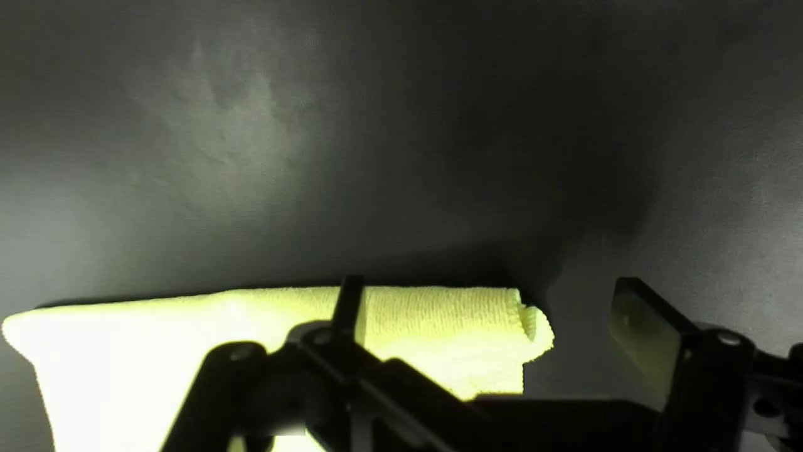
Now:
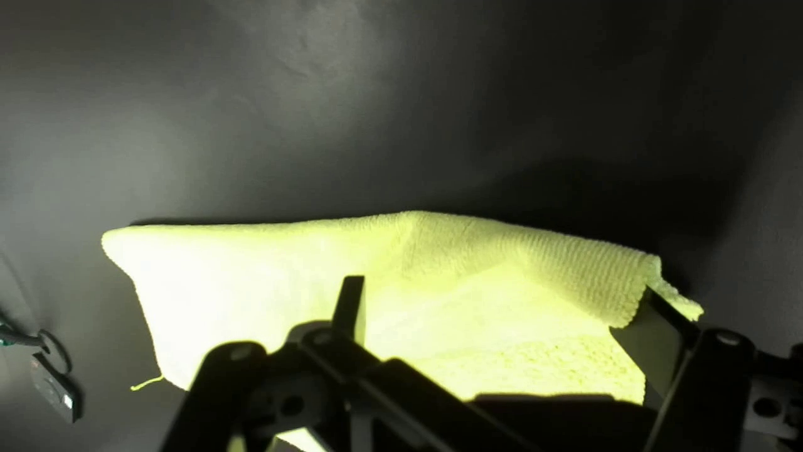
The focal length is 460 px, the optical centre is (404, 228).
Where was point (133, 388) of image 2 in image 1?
out of view
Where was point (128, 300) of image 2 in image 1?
[26, 389]
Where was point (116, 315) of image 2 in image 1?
[11, 410]
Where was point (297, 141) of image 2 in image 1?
[215, 219]
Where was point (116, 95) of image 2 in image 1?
[34, 180]
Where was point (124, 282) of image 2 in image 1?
[23, 369]
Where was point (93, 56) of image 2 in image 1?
[12, 144]
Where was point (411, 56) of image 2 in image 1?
[315, 147]
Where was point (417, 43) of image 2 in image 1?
[319, 137]
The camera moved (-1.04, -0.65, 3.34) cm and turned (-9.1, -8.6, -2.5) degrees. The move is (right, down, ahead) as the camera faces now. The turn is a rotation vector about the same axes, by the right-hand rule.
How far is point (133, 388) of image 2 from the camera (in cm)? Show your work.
In image 1: out of view, so can't triangulate
Depth ~ 47.9 cm
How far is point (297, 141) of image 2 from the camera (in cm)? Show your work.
In image 1: (215, 219)
Lens distortion: small
With the camera's turn undone = (215, 219) rotated by (9.1, 8.6, 2.5) degrees = (291, 141)
Disparity in x = 291 - 297 = -6 px, too small to triangulate
Depth ~ 23.6 cm
